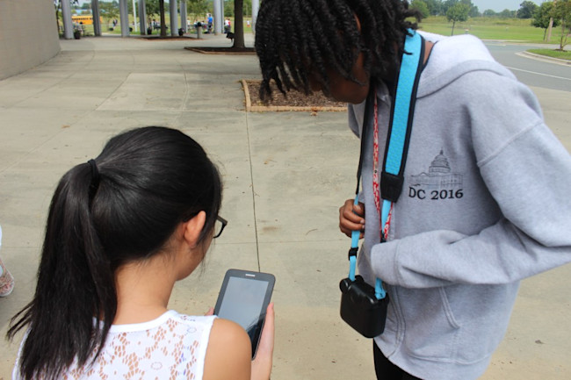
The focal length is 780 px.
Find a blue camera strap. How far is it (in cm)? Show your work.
Location: (393, 140)
Endpoints: (378, 298), (415, 32)
Span in the image = sqrt((415 - 378)^2 + (298 - 32)^2) = 269 px
Real span: about 47.9 cm
Depth = focal length * real span / span in the image = 780 * 47.9 / 269 = 138.9 cm
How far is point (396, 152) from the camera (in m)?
1.395
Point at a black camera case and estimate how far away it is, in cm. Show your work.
Location: (363, 307)
Endpoints: (346, 278), (379, 334)
Span in the image = sqrt((379 - 346)^2 + (334 - 278)^2) = 65 px
Real span: about 12.7 cm
Depth = focal length * real span / span in the image = 780 * 12.7 / 65 = 152.4 cm
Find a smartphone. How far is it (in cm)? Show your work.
Location: (246, 301)
Endpoints: (243, 270), (252, 358)
Span in the image = sqrt((252 - 243)^2 + (358 - 270)^2) = 88 px
Real span: about 19.1 cm
Depth = focal length * real span / span in the image = 780 * 19.1 / 88 = 169.3 cm
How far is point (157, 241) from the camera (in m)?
1.306
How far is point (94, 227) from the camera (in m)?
1.248
